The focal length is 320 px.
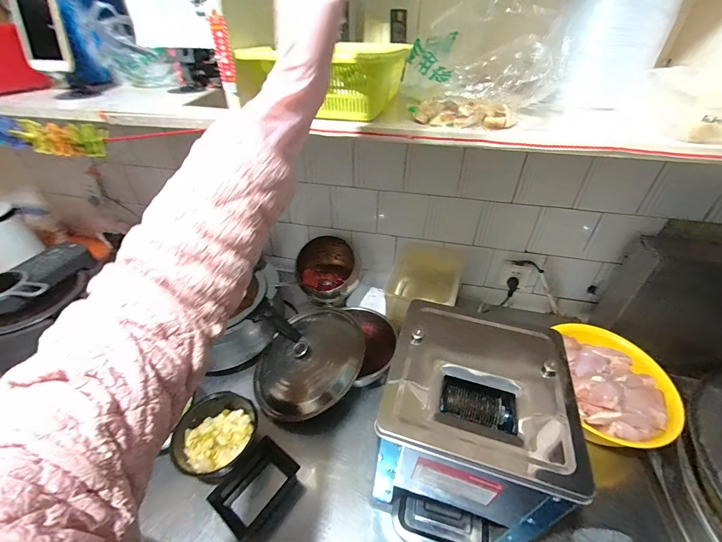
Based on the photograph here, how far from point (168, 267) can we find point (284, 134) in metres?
0.155

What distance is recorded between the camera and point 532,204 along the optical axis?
887mm

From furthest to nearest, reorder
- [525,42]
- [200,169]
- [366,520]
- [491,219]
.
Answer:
[491,219] → [366,520] → [525,42] → [200,169]

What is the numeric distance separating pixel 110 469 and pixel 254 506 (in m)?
0.597

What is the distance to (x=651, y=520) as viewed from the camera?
2.152 feet

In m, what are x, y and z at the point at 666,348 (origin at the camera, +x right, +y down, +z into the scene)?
(0.860, 0.217, 0.895)

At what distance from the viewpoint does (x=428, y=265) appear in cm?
104.8

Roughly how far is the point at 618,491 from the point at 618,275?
0.551 metres

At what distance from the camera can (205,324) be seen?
0.977 feet

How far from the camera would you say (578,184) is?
832 mm

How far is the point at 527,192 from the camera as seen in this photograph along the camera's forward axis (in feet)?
2.857

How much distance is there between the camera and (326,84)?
29.7 cm

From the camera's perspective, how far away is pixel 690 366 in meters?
0.862

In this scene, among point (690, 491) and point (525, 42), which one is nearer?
point (525, 42)

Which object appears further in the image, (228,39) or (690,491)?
(690,491)

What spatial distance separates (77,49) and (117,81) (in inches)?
3.54

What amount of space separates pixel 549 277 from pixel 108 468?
111.1 centimetres

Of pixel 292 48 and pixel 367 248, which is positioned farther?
pixel 367 248

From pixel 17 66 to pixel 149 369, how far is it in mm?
775

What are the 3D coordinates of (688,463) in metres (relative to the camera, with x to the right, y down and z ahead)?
(0.714, 0.419, 0.694)

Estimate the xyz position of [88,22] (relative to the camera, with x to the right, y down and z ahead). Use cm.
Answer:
(-61.6, -56.1, 71.7)

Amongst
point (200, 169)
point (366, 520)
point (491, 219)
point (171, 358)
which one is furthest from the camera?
point (491, 219)

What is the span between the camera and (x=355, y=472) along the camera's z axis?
68.7 cm
